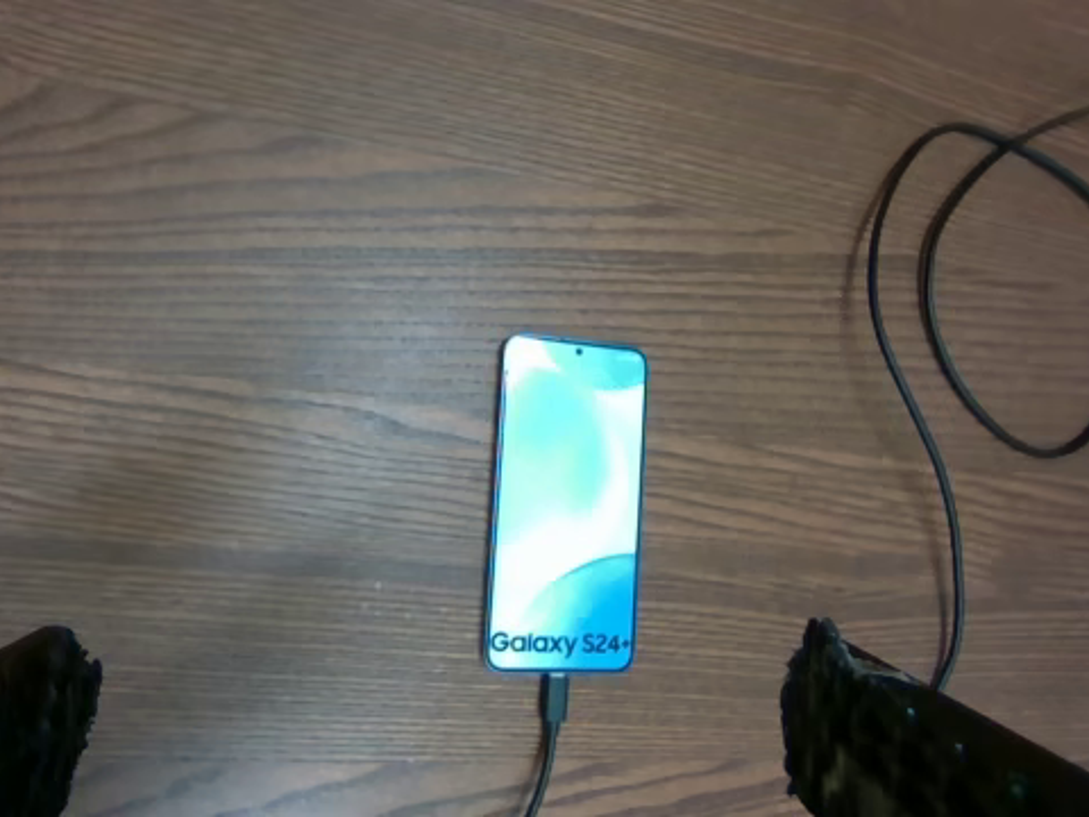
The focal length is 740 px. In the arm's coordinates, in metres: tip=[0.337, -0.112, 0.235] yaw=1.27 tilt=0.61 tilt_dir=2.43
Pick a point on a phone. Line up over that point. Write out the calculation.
Phone: pixel (575, 382)
Spot straight below the gripper: (298, 534)
Gap right in the image ≈ 0.128 m
Gap up in the image ≈ 0.073 m
Image right, in the arm's axes = (cos(yaw), sin(yaw)) = (cos(1.27), sin(1.27)) = (0.296, 0.955)
Image up, in the arm's axes = (-sin(yaw), cos(yaw)) = (-0.955, 0.296)
Move = gap right · image right + gap up · image up = 0.128 · (0.296, 0.955) + 0.073 · (-0.955, 0.296) = (-0.032, 0.144) m
Goal = tip + move = (0.337, -0.112) + (-0.032, 0.144) = (0.305, 0.032) m
Distance to move = √((-0.032)² + 0.144²) = 0.148 m
Already lined up (within 0.02 m)? 0.148 ≥ 0.02, so no
